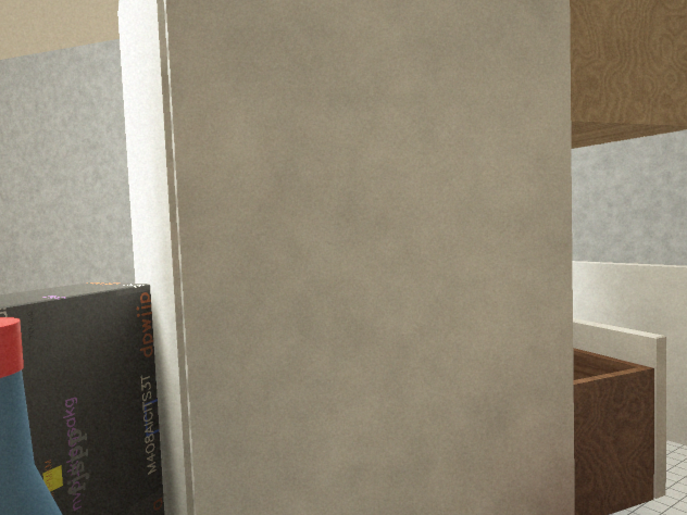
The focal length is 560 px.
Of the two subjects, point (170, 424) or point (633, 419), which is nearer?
point (170, 424)

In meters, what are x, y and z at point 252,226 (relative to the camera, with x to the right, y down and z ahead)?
(-0.048, -0.017, 0.299)

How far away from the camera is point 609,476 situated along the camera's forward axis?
0.452 metres

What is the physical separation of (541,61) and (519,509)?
0.302 m

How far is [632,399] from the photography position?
1.504 ft

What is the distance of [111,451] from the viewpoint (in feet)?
1.241

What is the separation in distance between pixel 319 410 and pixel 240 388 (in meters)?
0.048

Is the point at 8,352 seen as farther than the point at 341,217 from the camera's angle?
No

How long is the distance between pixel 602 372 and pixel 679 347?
21.9 centimetres

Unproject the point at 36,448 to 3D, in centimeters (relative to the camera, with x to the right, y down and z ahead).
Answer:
(-18.2, 11.3, 33.1)

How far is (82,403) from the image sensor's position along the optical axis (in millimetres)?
358

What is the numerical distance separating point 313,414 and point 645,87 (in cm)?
36.4

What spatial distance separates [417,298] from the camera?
34.3 cm

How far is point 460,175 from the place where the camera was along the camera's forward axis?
35.1 centimetres

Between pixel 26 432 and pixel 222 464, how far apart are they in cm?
12.1

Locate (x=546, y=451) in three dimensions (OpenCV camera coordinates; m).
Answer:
(0.141, 0.135, 0.391)

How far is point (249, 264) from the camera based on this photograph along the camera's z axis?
29.9cm

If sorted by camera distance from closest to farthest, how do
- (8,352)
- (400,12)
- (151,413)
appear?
(8,352)
(400,12)
(151,413)

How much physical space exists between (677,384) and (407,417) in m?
0.478

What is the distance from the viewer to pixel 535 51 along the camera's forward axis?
14.56 inches

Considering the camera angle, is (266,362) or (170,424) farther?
(170,424)

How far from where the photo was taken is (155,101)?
312mm

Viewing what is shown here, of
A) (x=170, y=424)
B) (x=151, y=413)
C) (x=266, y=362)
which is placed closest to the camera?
(x=266, y=362)
